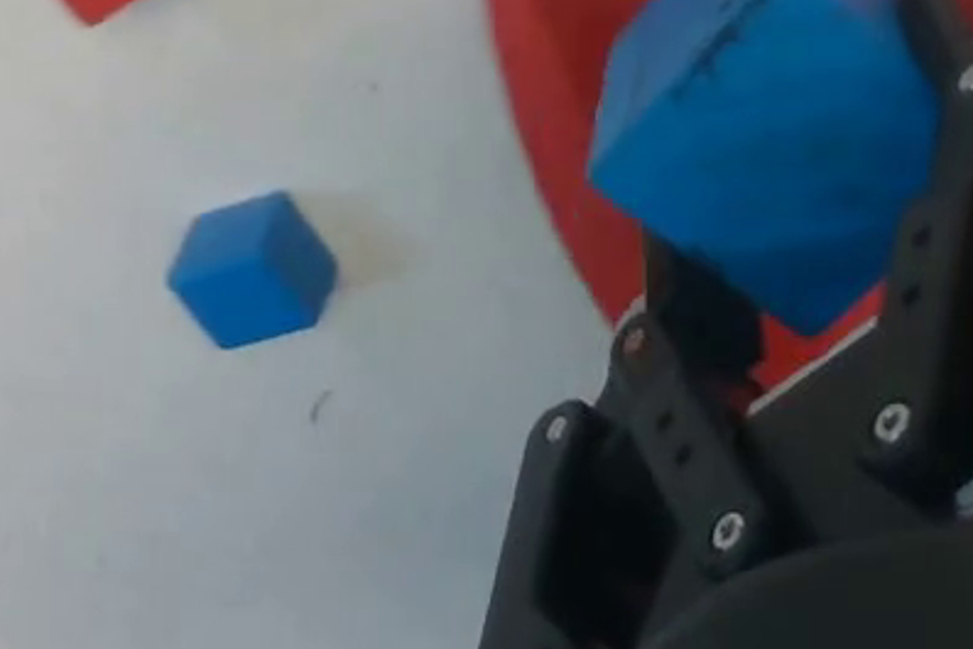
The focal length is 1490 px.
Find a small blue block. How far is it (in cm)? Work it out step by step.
Position in the image: (251, 273)
Edges: (193, 315), (312, 229)
Size in pixels = √((312 − 193)² + (315 − 229)²) = 147 px
Physical size ≈ 3.9 cm
Distance from the camera = focal length × physical size / size in pixels = 1490 × 3.9 / 147 = 39.5 cm
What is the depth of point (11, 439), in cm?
48.1
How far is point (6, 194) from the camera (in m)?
0.413
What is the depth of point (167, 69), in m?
0.382
